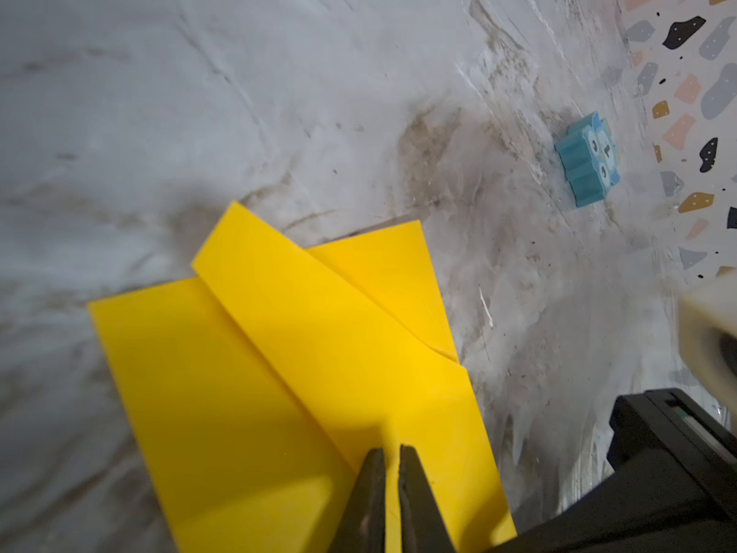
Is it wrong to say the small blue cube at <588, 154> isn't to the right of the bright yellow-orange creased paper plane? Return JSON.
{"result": "yes"}

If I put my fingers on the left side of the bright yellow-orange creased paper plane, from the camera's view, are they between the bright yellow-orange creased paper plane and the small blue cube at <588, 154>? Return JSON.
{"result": "no"}

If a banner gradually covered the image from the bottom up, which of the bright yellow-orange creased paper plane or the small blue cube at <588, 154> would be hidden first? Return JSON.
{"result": "the bright yellow-orange creased paper plane"}

